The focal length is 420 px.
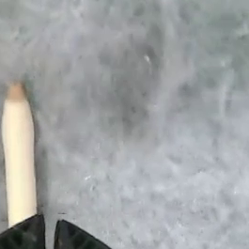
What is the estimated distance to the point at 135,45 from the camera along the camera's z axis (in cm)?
14.4

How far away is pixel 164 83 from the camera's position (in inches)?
5.89

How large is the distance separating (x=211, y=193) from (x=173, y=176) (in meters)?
0.018

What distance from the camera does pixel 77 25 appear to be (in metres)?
0.140

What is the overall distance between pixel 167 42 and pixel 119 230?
78 mm

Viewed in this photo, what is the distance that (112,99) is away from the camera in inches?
5.92

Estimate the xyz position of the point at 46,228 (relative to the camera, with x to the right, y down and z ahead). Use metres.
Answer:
(-0.032, 0.043, 0.169)

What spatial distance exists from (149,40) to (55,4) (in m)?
0.032

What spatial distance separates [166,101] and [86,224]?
0.060 m

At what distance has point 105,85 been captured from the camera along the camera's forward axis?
148 mm

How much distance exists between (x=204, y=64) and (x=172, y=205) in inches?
2.24

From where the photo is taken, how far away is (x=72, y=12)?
138mm

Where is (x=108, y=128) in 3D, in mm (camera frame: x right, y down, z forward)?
(-6, 1, 154)

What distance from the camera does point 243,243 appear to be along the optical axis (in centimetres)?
18.1

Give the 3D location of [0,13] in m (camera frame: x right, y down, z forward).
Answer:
(-0.040, -0.035, 0.136)

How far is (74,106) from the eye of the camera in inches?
5.90

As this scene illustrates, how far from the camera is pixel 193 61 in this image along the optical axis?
148 mm
